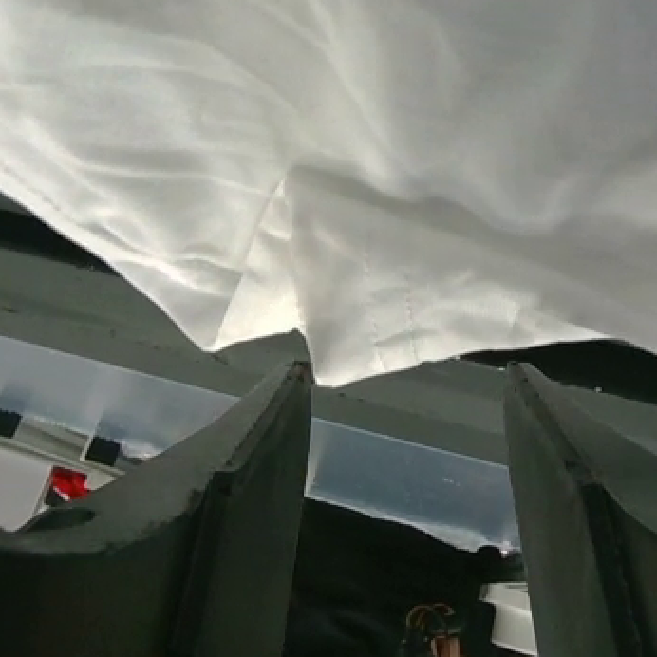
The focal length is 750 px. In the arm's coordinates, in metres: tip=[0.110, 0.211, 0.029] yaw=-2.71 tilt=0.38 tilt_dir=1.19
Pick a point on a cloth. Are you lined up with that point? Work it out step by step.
Cloth: at (420, 90)
Going straight down, the gripper lands at: (415, 341)
Offset right in the image: about -0.002 m
Offset up in the image: about 0.068 m
Image right, in the arm's axes = (cos(yaw), sin(yaw)) = (cos(-2.71), sin(-2.71)) = (-0.908, -0.418)
Image up, in the arm's axes = (-sin(yaw), cos(yaw)) = (0.418, -0.908)
Move = offset right * image right + offset up * image up = -0.002 * (-0.908, -0.418) + 0.068 * (0.418, -0.908) = (0.030, -0.061) m
Target = tip + move = (0.110, 0.211) + (0.030, -0.061) = (0.140, 0.150) m
Distance to move = sqrt(0.030^2 + (-0.061)^2) = 0.068 m
Lined up (within 0.02 m)? 0.068 >= 0.02, so no
